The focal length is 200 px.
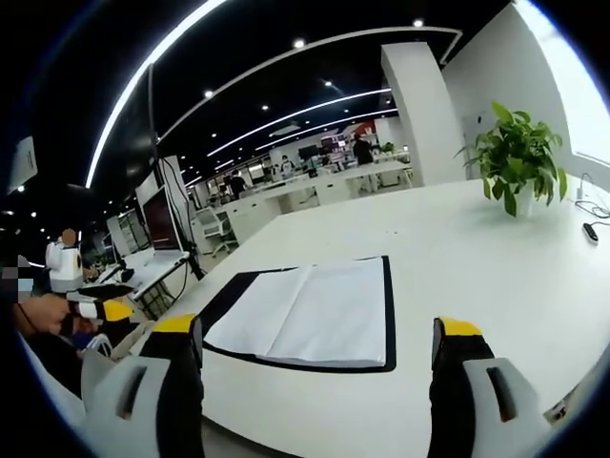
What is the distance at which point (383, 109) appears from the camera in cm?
513.4

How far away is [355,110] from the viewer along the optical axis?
5.245 m

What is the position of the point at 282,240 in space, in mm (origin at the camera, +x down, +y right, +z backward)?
(29, -129, -837)

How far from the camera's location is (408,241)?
0.523 meters

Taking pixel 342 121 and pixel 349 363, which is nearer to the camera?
pixel 349 363

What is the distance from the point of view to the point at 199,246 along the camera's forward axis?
10.900ft

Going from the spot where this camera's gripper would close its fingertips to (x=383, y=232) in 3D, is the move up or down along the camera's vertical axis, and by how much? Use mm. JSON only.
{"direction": "up", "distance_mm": 67}

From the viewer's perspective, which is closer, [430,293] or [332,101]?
[430,293]

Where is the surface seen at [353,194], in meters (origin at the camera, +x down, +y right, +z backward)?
(-0.601, 0.598, -2.967)

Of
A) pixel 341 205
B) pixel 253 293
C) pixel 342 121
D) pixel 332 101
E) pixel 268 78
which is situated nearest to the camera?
pixel 253 293

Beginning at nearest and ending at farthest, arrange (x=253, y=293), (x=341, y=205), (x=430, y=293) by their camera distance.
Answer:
(x=430, y=293) < (x=253, y=293) < (x=341, y=205)

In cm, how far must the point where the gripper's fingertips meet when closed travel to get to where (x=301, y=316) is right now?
25.5

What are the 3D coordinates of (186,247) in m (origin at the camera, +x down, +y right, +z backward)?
(0.050, -0.469, -0.638)

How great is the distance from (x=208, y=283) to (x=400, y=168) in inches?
90.62

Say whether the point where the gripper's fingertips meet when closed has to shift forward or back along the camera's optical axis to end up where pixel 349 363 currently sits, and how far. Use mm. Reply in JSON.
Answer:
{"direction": "forward", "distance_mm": 112}

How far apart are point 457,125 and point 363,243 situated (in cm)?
273.0

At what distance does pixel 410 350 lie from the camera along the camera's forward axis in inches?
9.05

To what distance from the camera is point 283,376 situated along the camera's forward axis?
0.249 m

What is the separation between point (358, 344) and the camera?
259mm

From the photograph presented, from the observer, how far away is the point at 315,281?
0.462 m

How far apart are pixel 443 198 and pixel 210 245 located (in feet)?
11.595

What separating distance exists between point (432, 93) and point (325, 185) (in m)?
2.038

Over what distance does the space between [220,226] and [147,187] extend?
2607 mm

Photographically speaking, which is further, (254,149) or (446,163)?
(254,149)

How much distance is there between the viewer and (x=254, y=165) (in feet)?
18.236

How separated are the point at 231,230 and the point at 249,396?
3.307 metres

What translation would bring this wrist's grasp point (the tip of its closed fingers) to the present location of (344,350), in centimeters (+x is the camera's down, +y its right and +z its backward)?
(10.8, 4.1, -13.1)
